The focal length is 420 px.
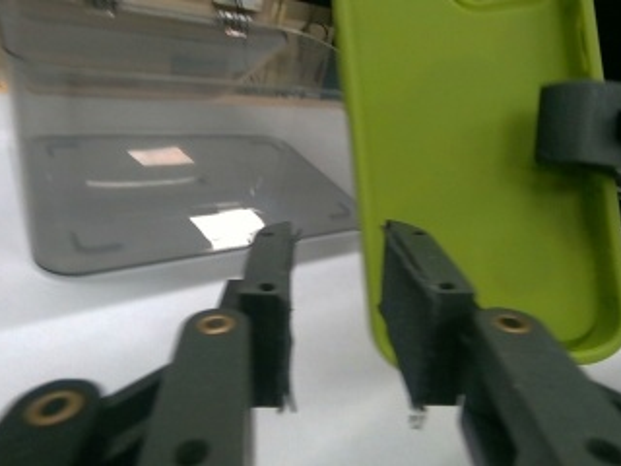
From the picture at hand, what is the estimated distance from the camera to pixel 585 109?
0.115m

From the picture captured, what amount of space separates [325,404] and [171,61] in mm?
281

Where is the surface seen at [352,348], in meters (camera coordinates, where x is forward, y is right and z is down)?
(0.206, 0.020, 0.056)

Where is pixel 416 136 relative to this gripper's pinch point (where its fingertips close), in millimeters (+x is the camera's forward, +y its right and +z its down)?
(20, 28, -38)

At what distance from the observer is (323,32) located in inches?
63.16

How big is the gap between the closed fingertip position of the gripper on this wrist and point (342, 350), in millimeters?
102

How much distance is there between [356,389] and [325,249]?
4.15 inches

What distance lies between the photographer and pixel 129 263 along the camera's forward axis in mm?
209

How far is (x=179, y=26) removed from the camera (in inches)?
12.42

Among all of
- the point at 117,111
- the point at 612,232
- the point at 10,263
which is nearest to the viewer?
the point at 612,232

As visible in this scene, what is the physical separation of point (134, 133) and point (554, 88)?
0.310 metres

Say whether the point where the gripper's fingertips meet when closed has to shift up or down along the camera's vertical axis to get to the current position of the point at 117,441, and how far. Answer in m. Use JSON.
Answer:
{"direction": "down", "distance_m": 0.023}

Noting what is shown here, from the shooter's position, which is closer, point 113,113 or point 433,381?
point 433,381

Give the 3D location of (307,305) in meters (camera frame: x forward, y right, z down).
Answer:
(0.223, -0.002, 0.038)

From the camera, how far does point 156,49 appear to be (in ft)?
1.034

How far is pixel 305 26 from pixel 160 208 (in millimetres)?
1527

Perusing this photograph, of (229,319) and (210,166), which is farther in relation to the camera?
(210,166)

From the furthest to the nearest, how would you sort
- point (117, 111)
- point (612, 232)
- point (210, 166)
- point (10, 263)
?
1. point (117, 111)
2. point (210, 166)
3. point (10, 263)
4. point (612, 232)

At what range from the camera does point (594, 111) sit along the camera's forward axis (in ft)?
0.377

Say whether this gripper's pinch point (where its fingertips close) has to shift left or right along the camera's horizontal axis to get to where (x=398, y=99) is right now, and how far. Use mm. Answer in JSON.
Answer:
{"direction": "right", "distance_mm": 22}

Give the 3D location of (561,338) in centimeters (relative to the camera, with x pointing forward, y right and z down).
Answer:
(13.1, 7.7, 3.2)

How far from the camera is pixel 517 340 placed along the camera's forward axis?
6.4cm

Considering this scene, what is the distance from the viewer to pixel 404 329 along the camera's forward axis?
0.285 feet

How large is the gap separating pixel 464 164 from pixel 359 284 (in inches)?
5.14

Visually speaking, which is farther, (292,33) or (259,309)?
(292,33)

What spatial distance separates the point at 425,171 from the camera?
0.133 meters

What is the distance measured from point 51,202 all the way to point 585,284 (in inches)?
10.17
